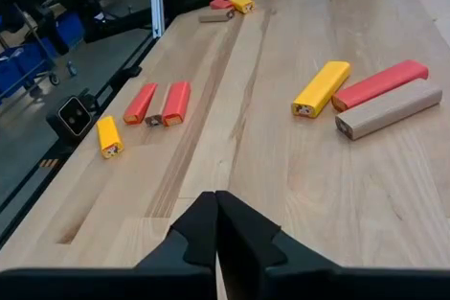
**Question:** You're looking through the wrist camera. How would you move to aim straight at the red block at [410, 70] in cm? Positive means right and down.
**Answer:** [18.1, -2.7]

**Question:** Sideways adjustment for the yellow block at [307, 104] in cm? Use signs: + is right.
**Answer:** 9.9

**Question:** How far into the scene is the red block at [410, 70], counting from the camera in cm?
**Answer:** 26.4

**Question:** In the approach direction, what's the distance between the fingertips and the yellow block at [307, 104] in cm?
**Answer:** 18.2

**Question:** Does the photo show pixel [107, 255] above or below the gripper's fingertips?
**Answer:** below

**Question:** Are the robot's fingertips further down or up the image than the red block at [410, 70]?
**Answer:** down

